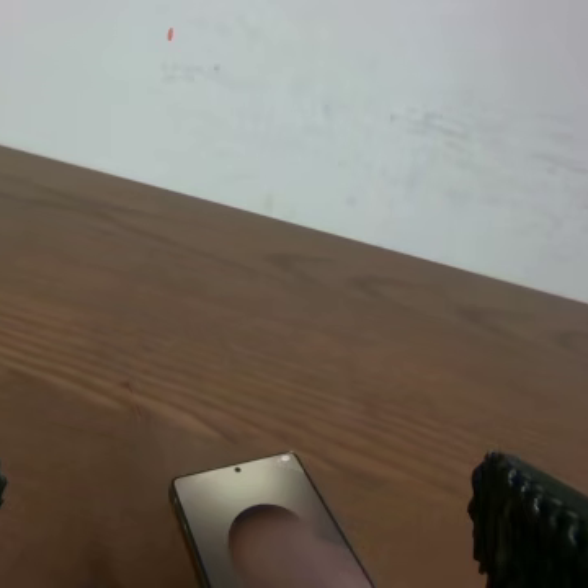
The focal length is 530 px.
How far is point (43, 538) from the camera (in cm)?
24.6
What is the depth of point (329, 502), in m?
0.299
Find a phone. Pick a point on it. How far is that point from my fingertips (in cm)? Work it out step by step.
Where the fingertips would meet: pixel (232, 482), depth ≈ 9.5 cm
Phone: pixel (263, 538), depth ≈ 25.9 cm
Forward = object depth - fingertip depth = 25.9 - 9.5 = 16.4 cm
Right of the fingertips ≈ 1.3 cm
Down from the fingertips ≈ 8.5 cm
Straight-line distance = sqrt(forward^2 + right^2 + down^2) = sqrt(16.4^2 + 1.3^2 + 8.5^2) = 18.5 cm
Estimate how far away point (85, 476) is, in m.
0.279
